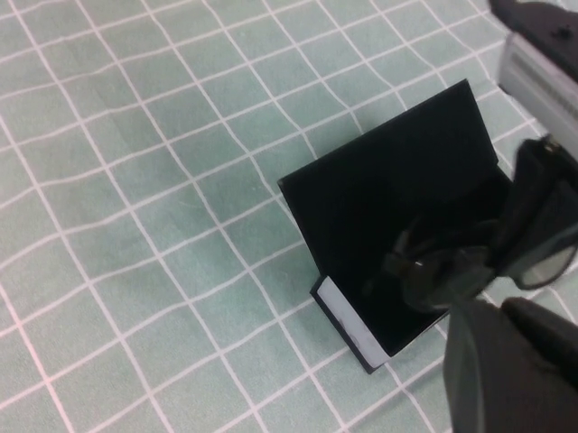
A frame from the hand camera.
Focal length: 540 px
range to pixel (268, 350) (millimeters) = 353
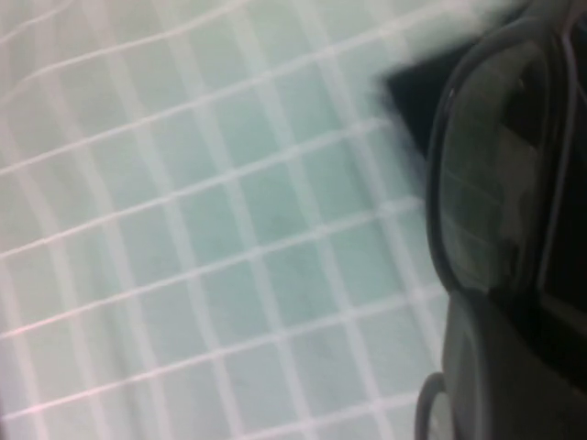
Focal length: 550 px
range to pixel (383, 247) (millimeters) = 319
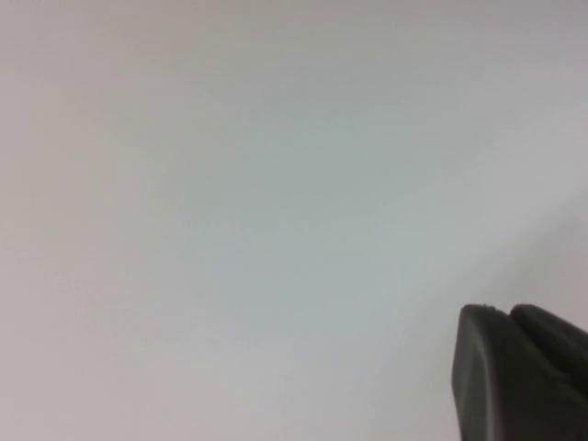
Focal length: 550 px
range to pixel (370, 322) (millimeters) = 744
